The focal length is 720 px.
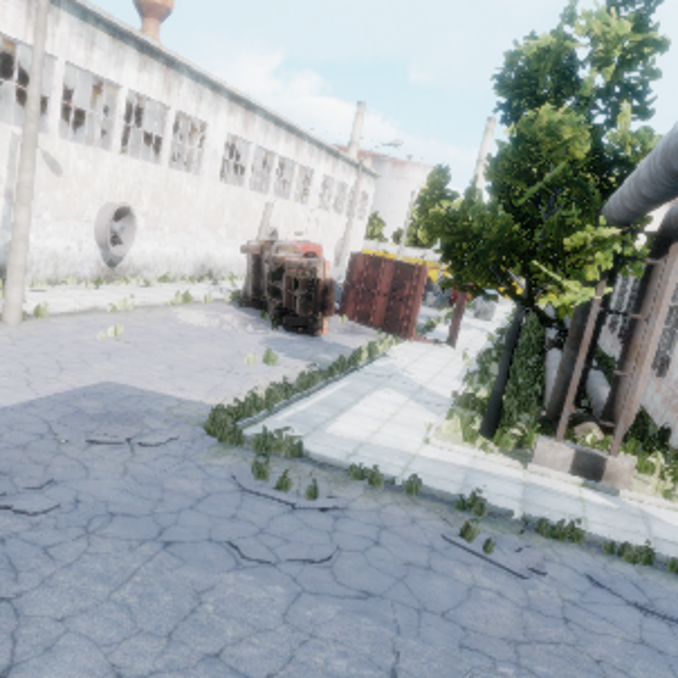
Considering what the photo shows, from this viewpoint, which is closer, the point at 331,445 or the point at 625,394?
the point at 331,445

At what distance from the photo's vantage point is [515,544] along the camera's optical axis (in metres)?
10.3

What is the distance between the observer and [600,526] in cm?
1200

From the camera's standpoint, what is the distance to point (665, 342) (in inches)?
969

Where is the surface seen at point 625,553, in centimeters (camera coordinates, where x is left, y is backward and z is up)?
(-403, -1068, -311)

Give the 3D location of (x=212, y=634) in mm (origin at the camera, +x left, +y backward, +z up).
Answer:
(1204, -6479, -2775)

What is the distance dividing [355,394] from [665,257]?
294 inches

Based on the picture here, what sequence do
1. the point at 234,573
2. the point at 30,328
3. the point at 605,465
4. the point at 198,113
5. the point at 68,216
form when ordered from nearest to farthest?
the point at 234,573, the point at 605,465, the point at 30,328, the point at 68,216, the point at 198,113

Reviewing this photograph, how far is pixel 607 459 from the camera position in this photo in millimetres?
14216

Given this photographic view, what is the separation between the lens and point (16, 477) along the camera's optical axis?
894cm

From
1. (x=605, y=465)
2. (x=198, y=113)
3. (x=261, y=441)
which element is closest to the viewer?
(x=261, y=441)

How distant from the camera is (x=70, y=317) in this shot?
2094 cm

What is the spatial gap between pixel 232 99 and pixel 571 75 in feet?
84.9

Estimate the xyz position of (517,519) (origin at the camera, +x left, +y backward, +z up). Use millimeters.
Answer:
(-2655, -11193, -2786)

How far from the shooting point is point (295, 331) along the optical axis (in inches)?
1043

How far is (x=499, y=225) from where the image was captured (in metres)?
14.9

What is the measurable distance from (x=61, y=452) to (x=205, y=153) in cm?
2882

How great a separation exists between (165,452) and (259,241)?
22420 millimetres

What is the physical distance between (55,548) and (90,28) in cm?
2372

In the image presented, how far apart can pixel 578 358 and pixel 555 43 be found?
590 cm

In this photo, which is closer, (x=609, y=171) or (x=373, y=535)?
(x=373, y=535)

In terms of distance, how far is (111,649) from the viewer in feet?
19.3

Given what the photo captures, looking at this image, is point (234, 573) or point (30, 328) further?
point (30, 328)
